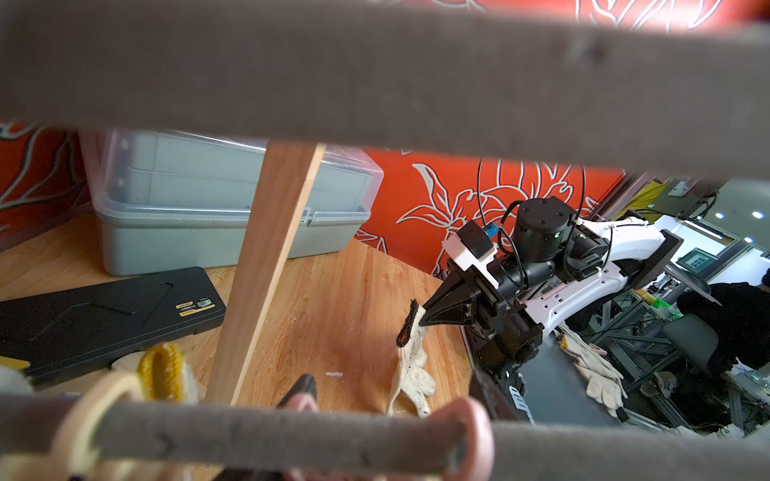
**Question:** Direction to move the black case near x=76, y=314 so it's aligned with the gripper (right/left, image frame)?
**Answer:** right

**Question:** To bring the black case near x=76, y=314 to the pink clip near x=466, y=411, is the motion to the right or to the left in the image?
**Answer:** right

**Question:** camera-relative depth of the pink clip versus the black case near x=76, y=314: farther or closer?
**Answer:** closer

